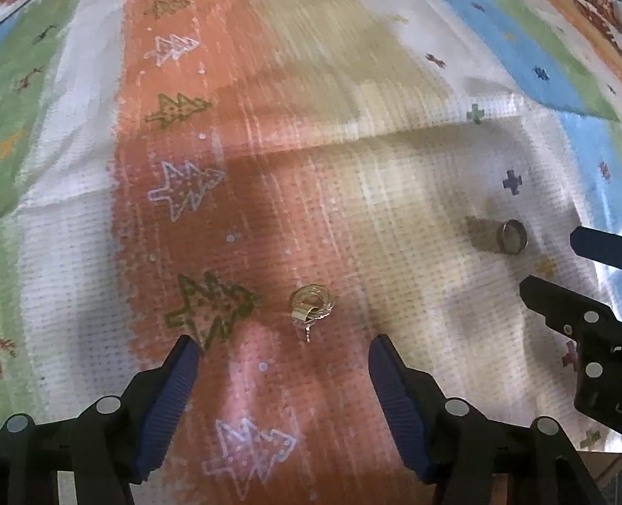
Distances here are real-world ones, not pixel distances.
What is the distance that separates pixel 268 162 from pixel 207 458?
0.148m

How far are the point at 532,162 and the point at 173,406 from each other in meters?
0.245

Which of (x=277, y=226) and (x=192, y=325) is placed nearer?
(x=192, y=325)

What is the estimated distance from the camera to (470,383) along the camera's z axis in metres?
0.146

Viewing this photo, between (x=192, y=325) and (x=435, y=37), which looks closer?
(x=192, y=325)

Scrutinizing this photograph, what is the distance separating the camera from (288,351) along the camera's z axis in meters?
0.143

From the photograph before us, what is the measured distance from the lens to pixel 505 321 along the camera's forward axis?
0.157 metres

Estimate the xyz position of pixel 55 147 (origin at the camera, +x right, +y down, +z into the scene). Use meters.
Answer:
(-0.165, -0.070, 0.163)

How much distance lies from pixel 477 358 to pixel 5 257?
0.269m

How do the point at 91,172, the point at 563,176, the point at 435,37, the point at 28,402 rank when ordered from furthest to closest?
the point at 435,37 → the point at 563,176 → the point at 91,172 → the point at 28,402

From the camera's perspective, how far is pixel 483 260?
0.544ft

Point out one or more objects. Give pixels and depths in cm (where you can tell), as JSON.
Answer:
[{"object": "ring", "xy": [513, 236]}, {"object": "small gold earring", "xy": [310, 309], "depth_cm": 15.0}, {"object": "striped cloth", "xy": [332, 117], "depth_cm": 18.5}]

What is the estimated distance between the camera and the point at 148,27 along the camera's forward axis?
0.207 meters

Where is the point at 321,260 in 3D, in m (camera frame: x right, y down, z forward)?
(0.005, 0.004, 0.158)

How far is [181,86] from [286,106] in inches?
2.84

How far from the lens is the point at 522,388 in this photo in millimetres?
146

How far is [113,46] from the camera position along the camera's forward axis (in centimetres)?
19.9

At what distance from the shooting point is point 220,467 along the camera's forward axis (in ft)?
0.388
